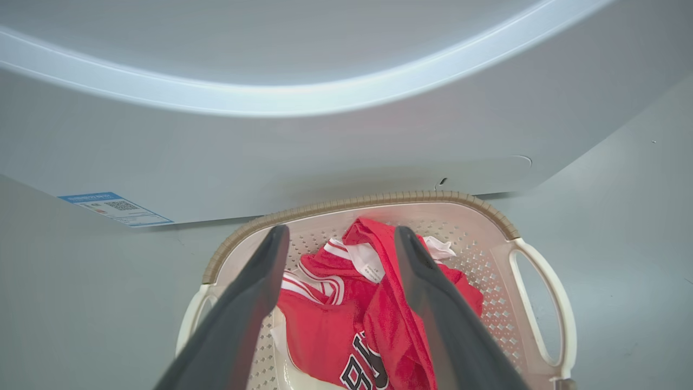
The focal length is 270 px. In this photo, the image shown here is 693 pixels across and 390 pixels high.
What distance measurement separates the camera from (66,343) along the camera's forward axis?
0.902 feet

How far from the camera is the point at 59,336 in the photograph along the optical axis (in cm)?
27.6

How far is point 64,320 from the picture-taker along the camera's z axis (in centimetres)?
28.1

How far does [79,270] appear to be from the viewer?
300mm

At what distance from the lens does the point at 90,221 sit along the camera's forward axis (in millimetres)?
320
